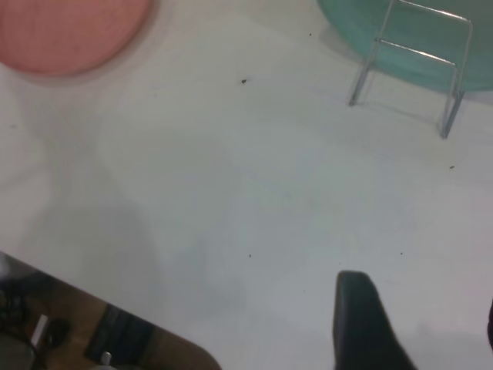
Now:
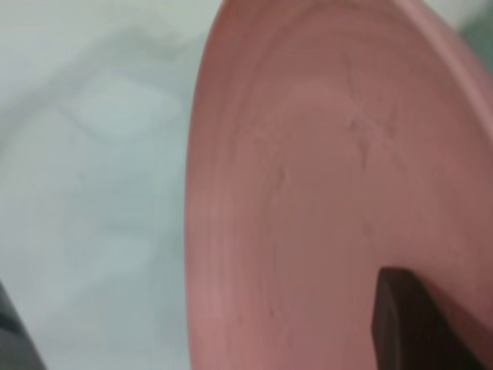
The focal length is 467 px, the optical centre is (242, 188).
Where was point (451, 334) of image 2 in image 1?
on the gripper
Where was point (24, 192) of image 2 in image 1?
out of view
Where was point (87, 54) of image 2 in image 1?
out of view
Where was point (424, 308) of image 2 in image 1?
on the gripper
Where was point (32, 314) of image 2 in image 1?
[36, 259]
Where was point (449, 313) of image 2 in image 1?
on the gripper
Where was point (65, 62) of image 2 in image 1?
out of view
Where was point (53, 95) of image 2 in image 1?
out of view
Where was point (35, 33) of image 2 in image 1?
out of view
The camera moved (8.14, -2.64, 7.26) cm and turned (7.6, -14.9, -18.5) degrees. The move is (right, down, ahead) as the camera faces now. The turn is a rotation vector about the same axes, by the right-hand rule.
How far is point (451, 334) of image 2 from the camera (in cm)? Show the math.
In image 1: it moves with the camera, so can't triangulate
Depth: about 9.3 cm
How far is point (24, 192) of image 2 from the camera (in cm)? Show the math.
In image 1: out of view, so can't triangulate
Depth: about 48.8 cm
